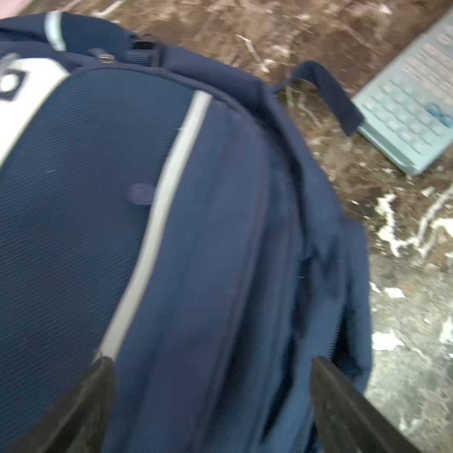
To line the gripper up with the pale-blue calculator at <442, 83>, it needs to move 20.2 centimeters to the right.
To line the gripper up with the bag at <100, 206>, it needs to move 6.2 centimeters to the left.
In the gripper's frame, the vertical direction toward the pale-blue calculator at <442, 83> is up.
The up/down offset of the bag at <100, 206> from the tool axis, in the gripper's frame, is 3.1 centimeters up.
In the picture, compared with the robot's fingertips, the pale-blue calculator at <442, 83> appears higher.
